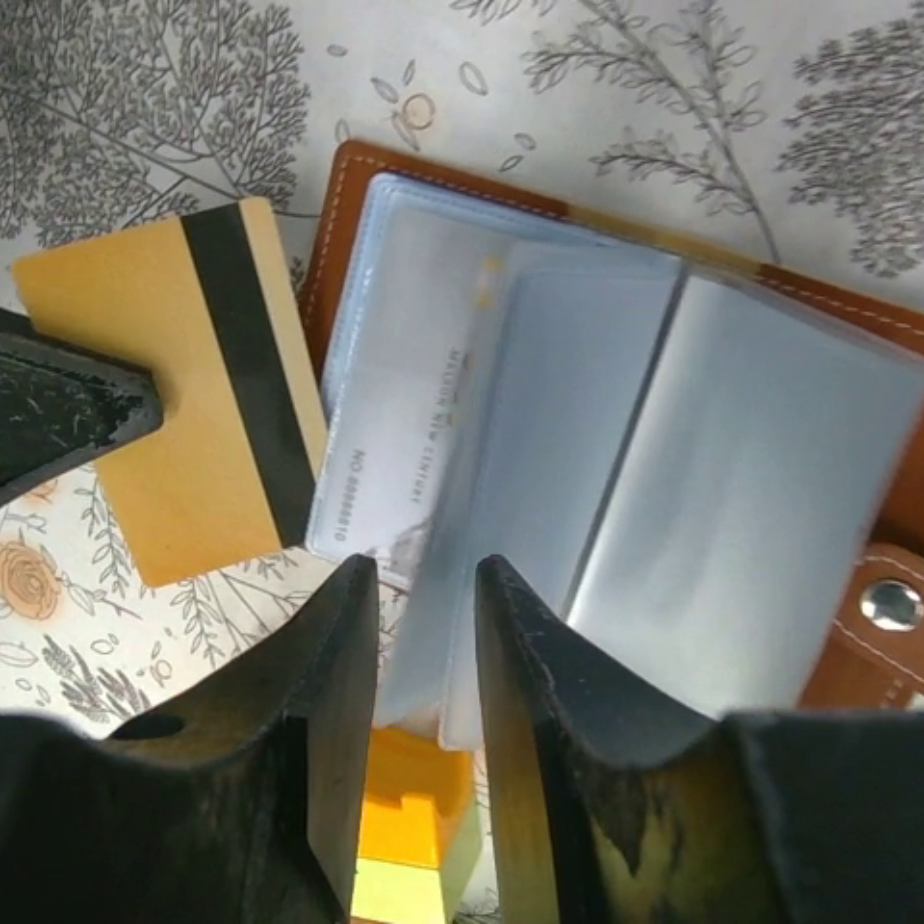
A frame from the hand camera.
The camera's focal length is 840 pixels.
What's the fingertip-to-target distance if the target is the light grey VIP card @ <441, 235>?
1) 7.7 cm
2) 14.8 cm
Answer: 1
